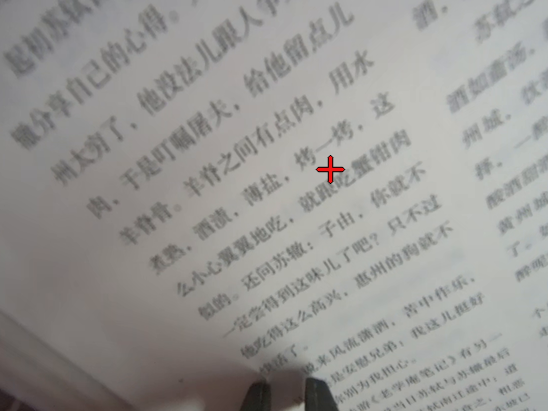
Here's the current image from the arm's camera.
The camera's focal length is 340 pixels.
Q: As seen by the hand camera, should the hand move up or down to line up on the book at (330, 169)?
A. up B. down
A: A
